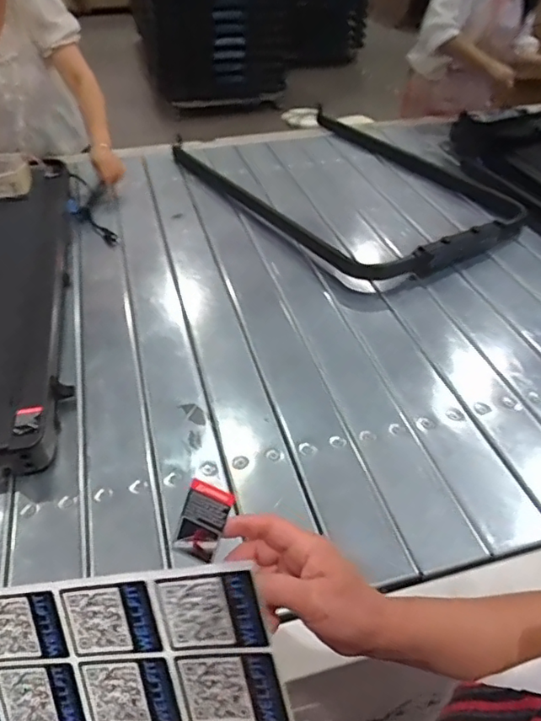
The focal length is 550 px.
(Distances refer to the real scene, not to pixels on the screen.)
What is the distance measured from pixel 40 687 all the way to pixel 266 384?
0.708 m

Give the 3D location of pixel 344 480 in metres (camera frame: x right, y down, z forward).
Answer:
(0.108, 0.177, 0.813)

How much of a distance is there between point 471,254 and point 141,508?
3.050ft

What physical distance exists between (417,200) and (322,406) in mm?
905

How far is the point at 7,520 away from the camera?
75.6 centimetres

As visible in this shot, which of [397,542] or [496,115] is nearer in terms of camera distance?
[397,542]

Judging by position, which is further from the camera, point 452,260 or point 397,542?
point 452,260

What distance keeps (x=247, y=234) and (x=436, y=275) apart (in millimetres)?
475

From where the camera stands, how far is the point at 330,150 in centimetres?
184.9

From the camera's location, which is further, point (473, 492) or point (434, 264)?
point (434, 264)

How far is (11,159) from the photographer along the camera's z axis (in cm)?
140.3

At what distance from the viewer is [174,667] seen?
25.2cm

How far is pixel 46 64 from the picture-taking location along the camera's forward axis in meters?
1.639

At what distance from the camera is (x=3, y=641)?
0.279m

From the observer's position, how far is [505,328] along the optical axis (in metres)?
1.099

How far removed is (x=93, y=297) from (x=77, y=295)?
1.52 inches

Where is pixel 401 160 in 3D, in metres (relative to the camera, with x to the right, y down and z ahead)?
(0.394, -0.603, 1.665)

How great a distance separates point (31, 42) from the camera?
1597 millimetres

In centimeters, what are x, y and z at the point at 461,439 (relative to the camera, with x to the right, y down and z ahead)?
(30.2, 12.5, 87.5)

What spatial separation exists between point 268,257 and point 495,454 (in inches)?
27.30

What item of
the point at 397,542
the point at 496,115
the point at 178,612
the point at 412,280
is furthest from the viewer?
the point at 496,115

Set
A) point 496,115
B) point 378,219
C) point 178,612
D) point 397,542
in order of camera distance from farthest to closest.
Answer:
point 496,115 > point 378,219 > point 397,542 > point 178,612

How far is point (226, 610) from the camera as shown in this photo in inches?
9.44
